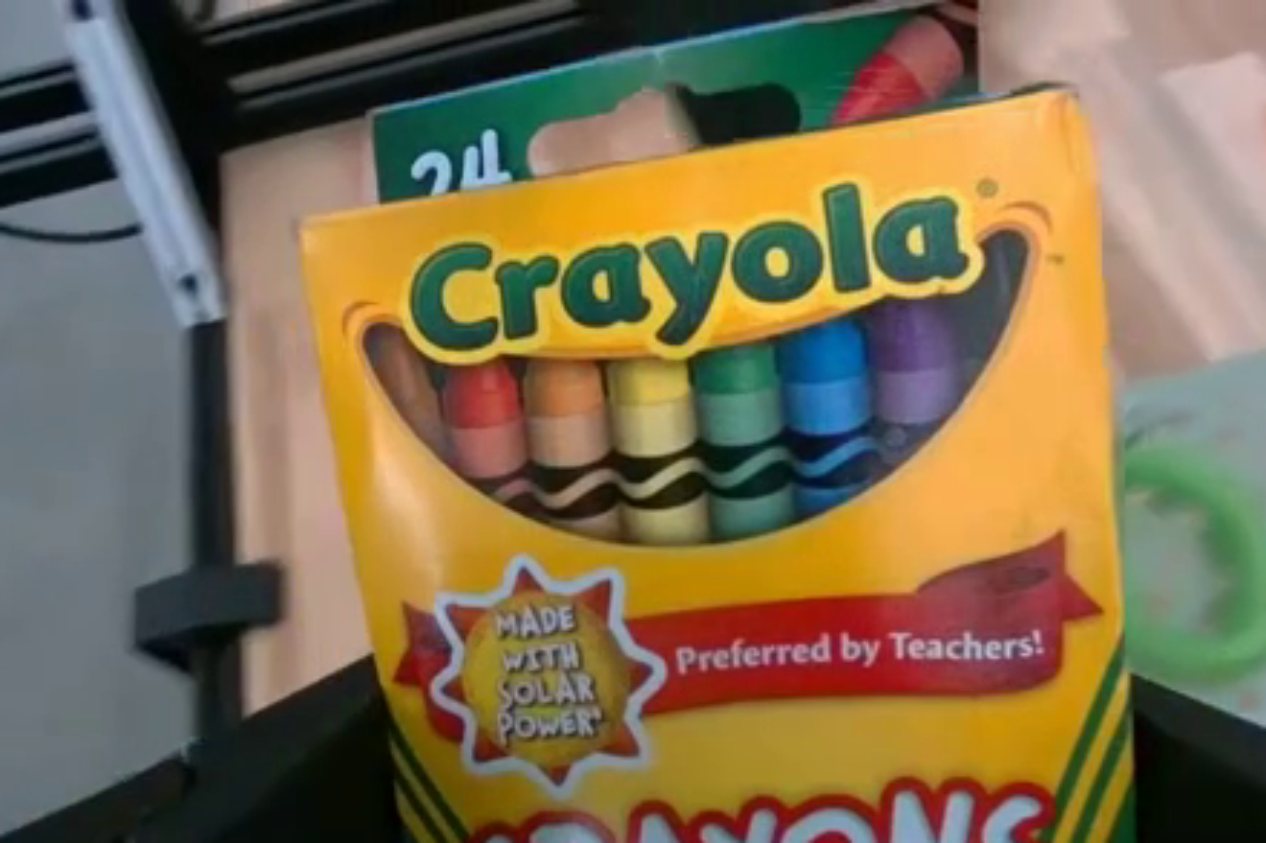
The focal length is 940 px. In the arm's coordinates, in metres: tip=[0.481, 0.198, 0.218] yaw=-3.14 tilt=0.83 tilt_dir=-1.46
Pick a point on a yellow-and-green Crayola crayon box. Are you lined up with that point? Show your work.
Yellow-and-green Crayola crayon box: at (726, 576)
Going straight down, the gripper lands at: (731, 681)
Offset right in the image ~ 0.001 m
Offset up in the image ~ -0.001 m
Image right, in the arm's axes = (cos(yaw), sin(yaw)) = (cos(-3.14), sin(-3.14)) = (-1.000, -0.002)
Image up, in the arm's axes = (-sin(yaw), cos(yaw)) = (0.002, -1.000)
Move = offset right * image right + offset up * image up = 0.001 * (-1.000, -0.002) + (-0.001) * (0.002, -1.000) = (-0.001, 0.001) m
Target = tip + move = (0.481, 0.198) + (-0.001, 0.001) = (0.480, 0.199) m
Distance to move = sqrt((-0.001)**2 + 0.001**2) = 0.001 m
Lined up (within 0.02 m)? 0.001 < 0.02, so yes
